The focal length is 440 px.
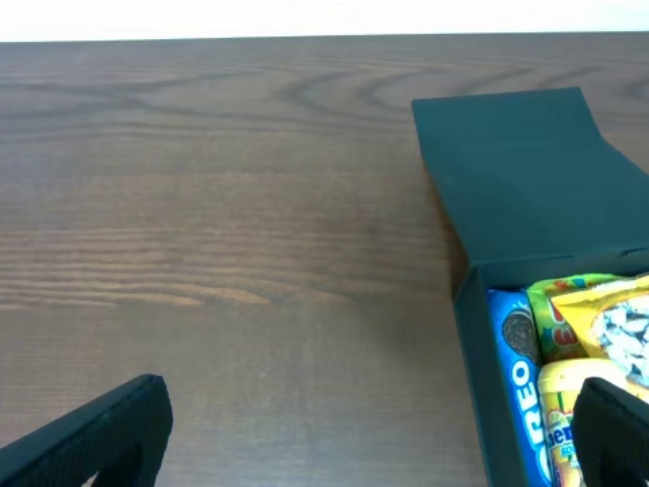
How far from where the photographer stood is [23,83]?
1.803 ft

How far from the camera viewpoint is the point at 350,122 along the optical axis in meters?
0.487

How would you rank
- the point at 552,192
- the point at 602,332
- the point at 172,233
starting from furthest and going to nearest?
the point at 172,233, the point at 552,192, the point at 602,332

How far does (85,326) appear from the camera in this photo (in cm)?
40.6

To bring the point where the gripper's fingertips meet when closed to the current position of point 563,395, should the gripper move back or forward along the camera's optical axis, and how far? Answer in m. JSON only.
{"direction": "forward", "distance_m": 0.178}

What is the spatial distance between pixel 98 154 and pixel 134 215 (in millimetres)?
94

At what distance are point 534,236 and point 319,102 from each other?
0.286 meters

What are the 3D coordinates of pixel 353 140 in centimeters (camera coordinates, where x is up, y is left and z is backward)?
(11.2, -3.2, -47.6)

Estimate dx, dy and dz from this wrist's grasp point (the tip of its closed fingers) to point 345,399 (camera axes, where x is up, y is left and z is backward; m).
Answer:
(-0.094, -0.009, -0.263)

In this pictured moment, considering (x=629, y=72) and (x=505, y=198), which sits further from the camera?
(x=629, y=72)

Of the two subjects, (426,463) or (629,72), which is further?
(629,72)

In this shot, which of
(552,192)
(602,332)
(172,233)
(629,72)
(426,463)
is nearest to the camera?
(602,332)

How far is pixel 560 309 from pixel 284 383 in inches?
9.13

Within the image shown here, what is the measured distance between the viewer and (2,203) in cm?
47.4

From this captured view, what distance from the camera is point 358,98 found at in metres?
0.502

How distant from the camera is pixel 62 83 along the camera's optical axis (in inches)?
21.46

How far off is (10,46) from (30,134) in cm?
15.6

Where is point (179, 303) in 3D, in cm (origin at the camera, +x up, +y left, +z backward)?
(-5.4, 12.9, -40.8)

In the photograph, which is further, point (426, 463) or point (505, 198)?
point (505, 198)

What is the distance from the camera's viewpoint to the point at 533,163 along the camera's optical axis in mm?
432

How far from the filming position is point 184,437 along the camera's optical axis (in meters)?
0.357

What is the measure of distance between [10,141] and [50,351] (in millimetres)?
255

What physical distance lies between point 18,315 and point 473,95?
50.9cm

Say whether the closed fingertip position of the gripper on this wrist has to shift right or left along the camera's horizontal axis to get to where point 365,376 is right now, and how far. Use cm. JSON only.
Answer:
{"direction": "right", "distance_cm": 2.6}

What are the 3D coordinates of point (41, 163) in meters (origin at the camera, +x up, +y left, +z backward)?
(0.085, 0.298, -0.494)

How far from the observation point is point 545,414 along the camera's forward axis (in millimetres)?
284

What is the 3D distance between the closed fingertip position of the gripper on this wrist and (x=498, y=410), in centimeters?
24.5
